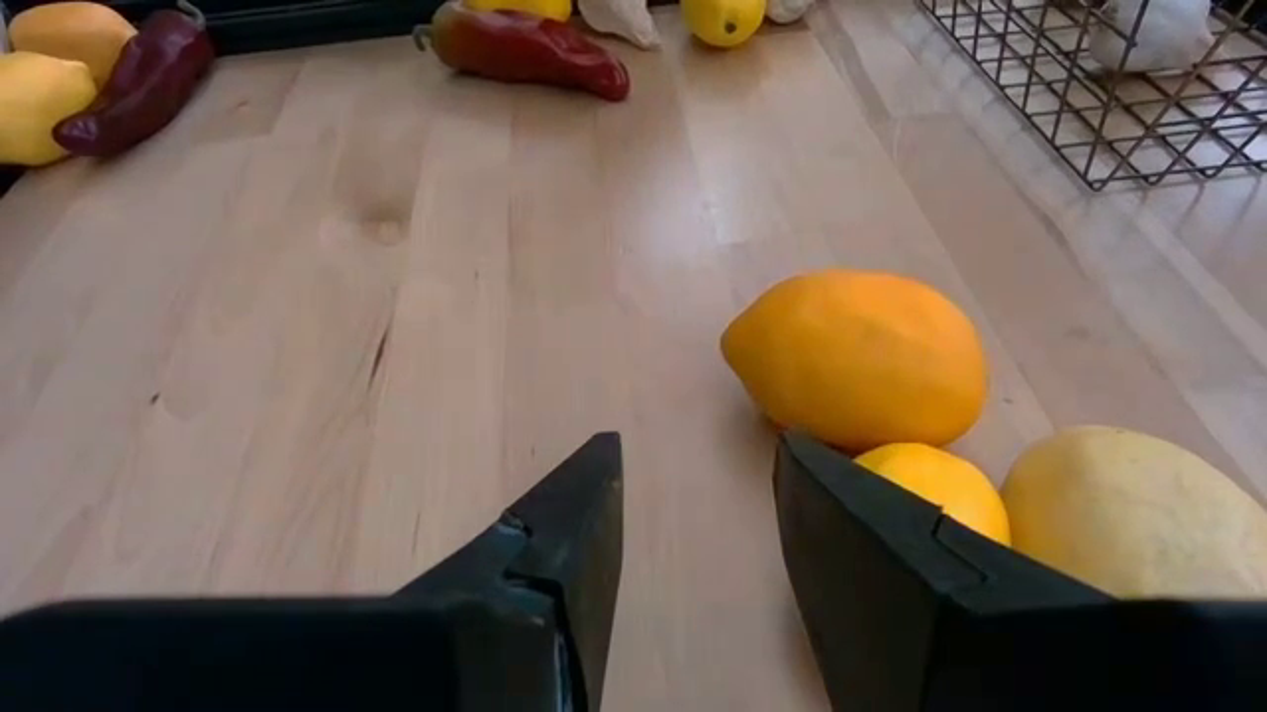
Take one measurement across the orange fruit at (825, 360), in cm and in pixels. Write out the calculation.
Real size ≈ 7.6 cm
Endpoints: (725, 360), (984, 360)
Apparent size = 984 - 725 = 259 px
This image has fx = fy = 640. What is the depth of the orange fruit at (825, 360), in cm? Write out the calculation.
Distance from the camera = focal length × real size / apparent size = 640 × 7.6 / 259 = 18.8 cm
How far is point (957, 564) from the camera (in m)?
0.062
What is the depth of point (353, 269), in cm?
29.0
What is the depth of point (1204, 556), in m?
0.136
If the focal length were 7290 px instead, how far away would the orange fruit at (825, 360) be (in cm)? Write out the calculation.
Distance from the camera = focal length × real size / apparent size = 7290 × 7.6 / 259 = 213.9 cm
